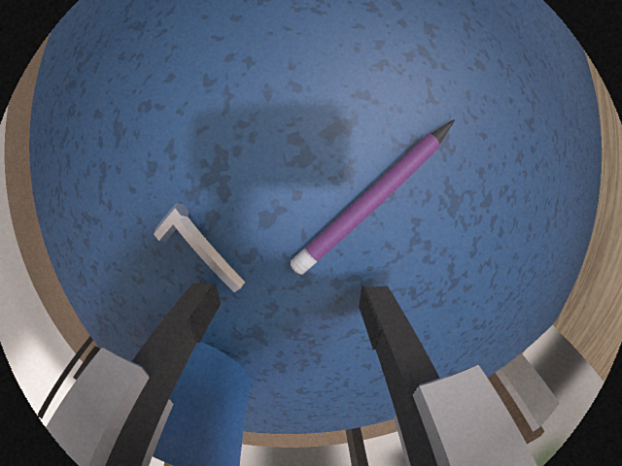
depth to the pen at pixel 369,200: 8 centimeters.
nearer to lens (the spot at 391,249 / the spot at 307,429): The spot at 391,249.
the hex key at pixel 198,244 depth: 8 centimeters.
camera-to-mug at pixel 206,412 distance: 7 centimeters.
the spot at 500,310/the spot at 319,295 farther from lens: The spot at 500,310.
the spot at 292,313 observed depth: 11 centimeters.
